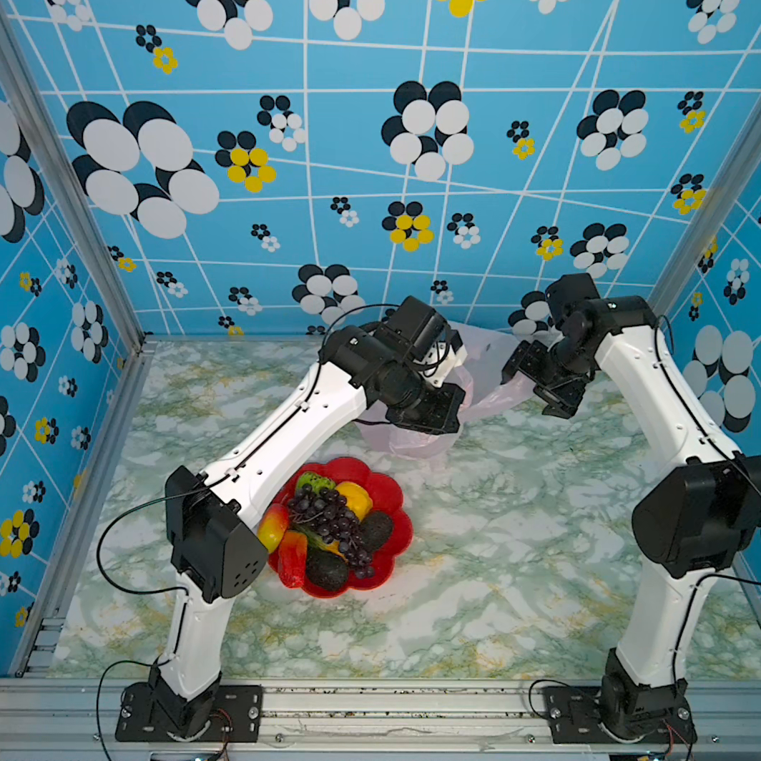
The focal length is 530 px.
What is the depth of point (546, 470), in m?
1.009
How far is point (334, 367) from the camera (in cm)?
55.6
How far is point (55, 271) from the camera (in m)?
0.961
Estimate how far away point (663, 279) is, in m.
1.123
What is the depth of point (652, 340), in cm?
59.8
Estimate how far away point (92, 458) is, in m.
1.087
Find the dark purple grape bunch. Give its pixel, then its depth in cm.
(324, 510), 84.8 cm
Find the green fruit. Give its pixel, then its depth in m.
(317, 481), 0.915 m
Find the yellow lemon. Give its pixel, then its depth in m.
(358, 501), 0.898 m
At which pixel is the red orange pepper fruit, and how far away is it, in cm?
(292, 546), 84.2 cm
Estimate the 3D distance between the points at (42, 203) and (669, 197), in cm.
114.3
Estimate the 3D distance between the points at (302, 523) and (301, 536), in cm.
2.2
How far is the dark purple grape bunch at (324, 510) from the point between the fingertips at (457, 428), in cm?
25.4
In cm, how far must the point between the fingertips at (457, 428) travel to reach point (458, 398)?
10.2
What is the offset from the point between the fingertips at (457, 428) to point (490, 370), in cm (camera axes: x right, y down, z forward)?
5.7, -8.6, 3.4
